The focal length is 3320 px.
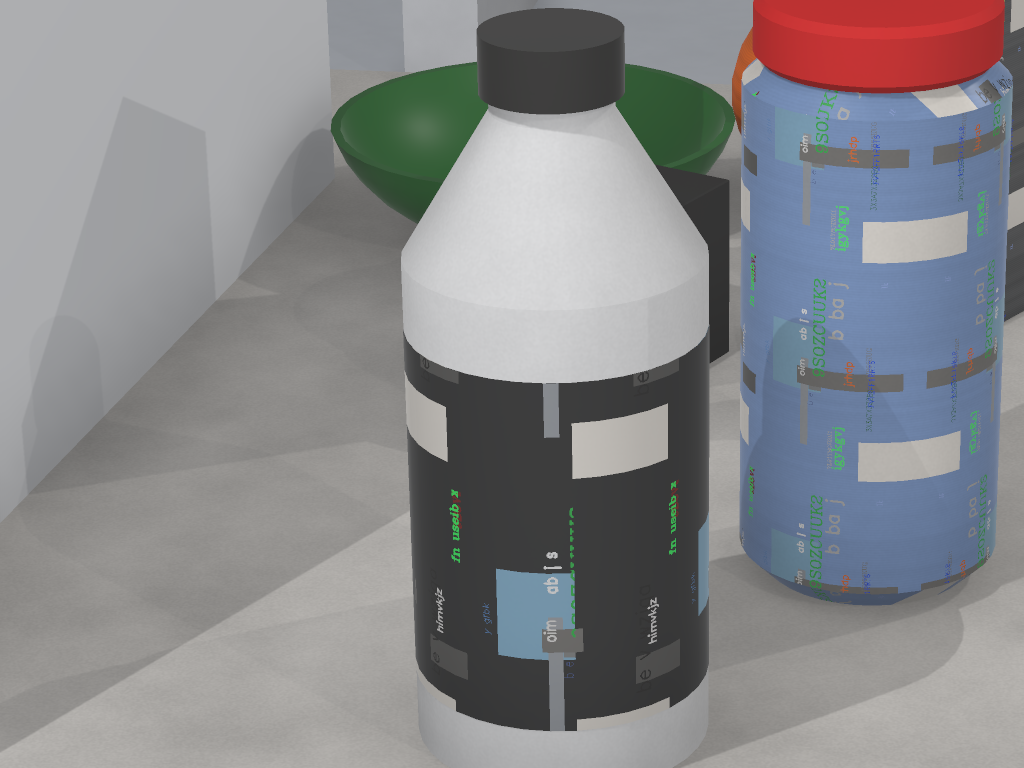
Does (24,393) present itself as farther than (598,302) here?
Yes

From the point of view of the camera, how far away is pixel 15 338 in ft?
2.731

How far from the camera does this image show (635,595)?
0.690 meters

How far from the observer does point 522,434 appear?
2.206ft

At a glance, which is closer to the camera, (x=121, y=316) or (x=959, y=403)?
(x=959, y=403)

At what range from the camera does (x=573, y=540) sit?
2.234 ft

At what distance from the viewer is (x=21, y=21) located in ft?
2.687

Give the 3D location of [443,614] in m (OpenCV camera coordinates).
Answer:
(-0.014, 0.049, 0.701)

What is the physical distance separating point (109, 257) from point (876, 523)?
236 millimetres

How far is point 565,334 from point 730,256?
335 millimetres

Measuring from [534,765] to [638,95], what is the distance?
39.5 centimetres

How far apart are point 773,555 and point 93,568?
0.166 meters

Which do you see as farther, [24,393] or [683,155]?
[683,155]

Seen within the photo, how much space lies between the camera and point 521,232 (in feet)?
2.178

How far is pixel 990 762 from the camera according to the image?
712mm

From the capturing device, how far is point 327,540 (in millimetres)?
820

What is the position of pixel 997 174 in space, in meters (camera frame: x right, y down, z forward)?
(0.109, -0.047, 0.747)
